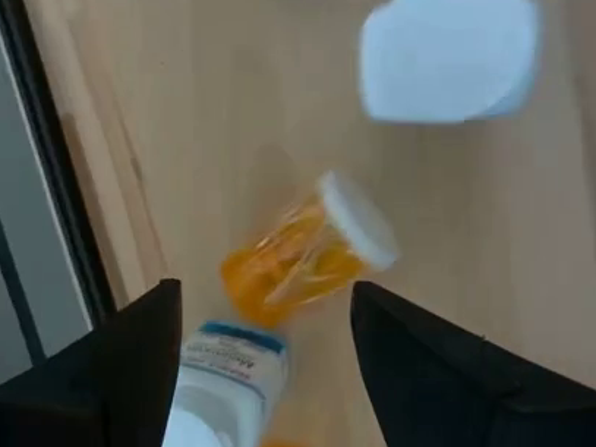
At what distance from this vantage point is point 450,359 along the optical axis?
0.238 feet

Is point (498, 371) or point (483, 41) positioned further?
point (483, 41)

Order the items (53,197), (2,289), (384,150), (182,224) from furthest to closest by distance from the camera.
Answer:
(2,289) > (53,197) > (182,224) > (384,150)

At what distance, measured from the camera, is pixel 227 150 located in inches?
9.12

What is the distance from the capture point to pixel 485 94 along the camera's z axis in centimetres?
12.7

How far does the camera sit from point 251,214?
23.6 cm

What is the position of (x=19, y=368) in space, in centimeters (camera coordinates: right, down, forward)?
(-99.8, 52.3, 157.6)

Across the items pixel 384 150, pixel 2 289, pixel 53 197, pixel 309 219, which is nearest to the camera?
pixel 309 219

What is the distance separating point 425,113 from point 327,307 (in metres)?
0.13

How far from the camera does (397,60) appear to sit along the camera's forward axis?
13.0cm

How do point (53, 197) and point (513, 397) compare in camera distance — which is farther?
point (53, 197)

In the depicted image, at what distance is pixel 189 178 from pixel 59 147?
239 millimetres

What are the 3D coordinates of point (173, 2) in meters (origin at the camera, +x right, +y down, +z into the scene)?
(-0.060, -0.107, 0.222)

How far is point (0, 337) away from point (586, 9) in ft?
6.04

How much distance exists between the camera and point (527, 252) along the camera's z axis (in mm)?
214

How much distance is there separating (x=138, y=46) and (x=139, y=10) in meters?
0.02

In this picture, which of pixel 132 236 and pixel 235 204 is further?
pixel 132 236

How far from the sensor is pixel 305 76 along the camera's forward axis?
0.713 feet

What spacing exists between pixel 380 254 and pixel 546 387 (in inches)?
4.94

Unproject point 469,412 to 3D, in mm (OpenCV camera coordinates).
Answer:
(23, 26, 68)

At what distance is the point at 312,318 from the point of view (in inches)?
9.44

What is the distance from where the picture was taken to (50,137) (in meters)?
0.40
